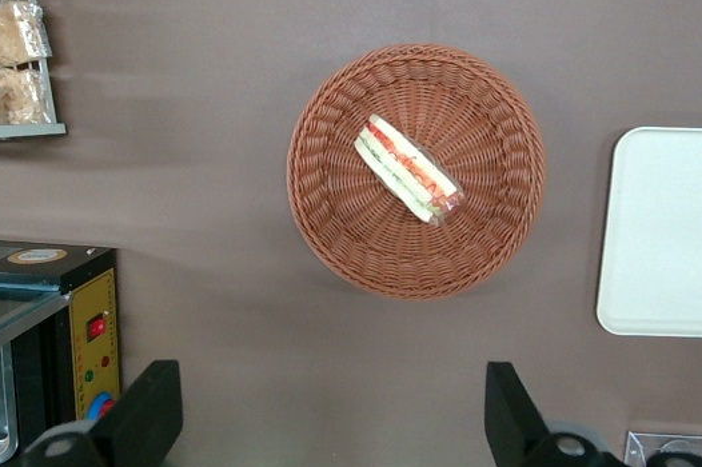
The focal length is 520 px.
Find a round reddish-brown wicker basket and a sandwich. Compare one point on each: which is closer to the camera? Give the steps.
Round reddish-brown wicker basket: pixel (332, 223), depth: about 64.2 cm
Sandwich: pixel (406, 168), depth: about 55.2 cm
Compare the depths: 55.2 < 64.2
Closer to the camera: sandwich
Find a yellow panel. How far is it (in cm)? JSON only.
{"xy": [86, 336], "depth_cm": 61.1}
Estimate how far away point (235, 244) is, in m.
0.673
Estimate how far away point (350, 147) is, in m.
0.632
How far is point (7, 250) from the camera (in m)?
0.642
